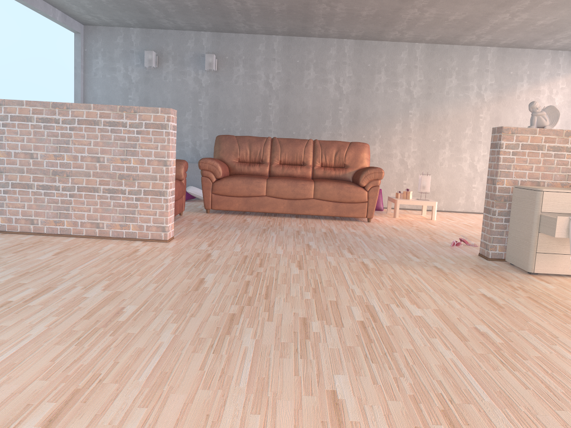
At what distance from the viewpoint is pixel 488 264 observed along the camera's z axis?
378 centimetres

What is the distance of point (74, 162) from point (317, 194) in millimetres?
2798

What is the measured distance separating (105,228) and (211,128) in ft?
12.4

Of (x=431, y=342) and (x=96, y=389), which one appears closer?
(x=96, y=389)

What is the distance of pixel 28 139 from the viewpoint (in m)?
3.87

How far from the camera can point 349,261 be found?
3630 millimetres

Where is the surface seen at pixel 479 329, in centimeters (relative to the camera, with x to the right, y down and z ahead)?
(90, 53, 229)

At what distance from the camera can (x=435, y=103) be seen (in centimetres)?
737

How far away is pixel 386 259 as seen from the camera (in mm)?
3741

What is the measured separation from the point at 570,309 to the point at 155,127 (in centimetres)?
306

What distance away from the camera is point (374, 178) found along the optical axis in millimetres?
5772

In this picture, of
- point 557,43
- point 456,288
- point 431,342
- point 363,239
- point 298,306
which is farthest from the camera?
point 557,43

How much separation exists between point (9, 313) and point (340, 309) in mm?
1520

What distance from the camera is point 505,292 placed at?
2.97 m

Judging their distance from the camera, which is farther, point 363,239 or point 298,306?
point 363,239

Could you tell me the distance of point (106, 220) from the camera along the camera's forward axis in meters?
3.94

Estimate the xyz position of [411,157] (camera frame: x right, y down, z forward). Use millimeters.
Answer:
(1907, -846, 7468)

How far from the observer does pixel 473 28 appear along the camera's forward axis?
6302 millimetres

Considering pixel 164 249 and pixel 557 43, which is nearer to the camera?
pixel 164 249

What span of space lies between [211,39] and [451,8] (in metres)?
3.45

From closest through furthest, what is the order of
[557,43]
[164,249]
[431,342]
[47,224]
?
[431,342]
[164,249]
[47,224]
[557,43]

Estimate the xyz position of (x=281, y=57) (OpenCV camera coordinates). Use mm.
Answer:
(-54, -2314, 7315)

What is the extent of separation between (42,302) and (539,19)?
6.00 meters
